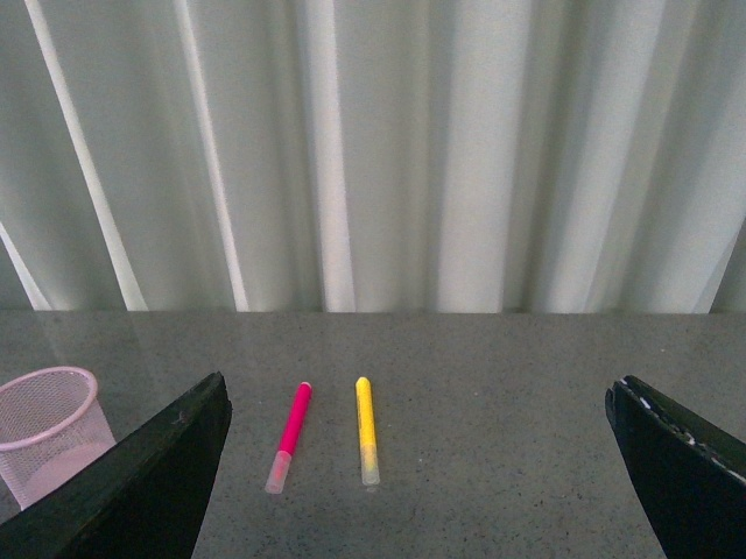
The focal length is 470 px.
Check whether the pink pen lies right of the TCP. Write 1 for yes and 0 for no. 0
How far ahead of the fingertips is the pink pen, measured along the gripper's pointing direction in millimeters? 212
In the camera's picture, would you move the gripper up or down to point at the pink pen? down
